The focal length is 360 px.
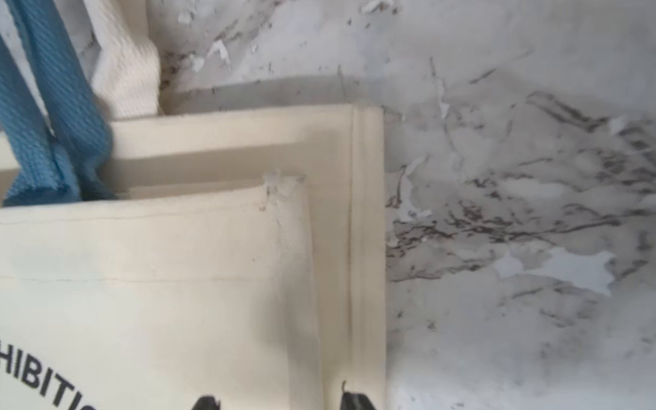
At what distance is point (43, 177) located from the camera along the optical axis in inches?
4.14

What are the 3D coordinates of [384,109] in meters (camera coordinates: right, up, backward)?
(0.018, 0.031, -0.130)

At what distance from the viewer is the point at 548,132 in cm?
12.7

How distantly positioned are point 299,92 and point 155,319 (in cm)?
9.0

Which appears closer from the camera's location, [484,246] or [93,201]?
[93,201]

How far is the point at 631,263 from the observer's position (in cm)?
12.6

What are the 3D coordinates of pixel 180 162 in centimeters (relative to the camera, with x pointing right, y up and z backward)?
(-5.3, 1.4, -12.2)

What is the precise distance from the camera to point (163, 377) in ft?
0.38

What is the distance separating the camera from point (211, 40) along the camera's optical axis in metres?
0.13

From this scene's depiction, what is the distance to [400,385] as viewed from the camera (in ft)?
0.43

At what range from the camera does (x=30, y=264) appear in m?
0.11

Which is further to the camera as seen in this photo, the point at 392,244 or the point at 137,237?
the point at 392,244

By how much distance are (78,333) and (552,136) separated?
172 mm

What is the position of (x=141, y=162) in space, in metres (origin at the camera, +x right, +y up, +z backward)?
(-0.068, 0.014, -0.121)

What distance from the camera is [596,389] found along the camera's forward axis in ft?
0.41

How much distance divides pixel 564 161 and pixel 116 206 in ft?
0.47

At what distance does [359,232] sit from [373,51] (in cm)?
5.9

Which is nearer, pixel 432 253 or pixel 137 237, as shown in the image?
pixel 137 237

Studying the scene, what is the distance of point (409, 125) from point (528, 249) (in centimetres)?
5.3

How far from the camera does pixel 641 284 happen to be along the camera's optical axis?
12.5 cm

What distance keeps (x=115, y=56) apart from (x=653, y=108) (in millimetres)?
171
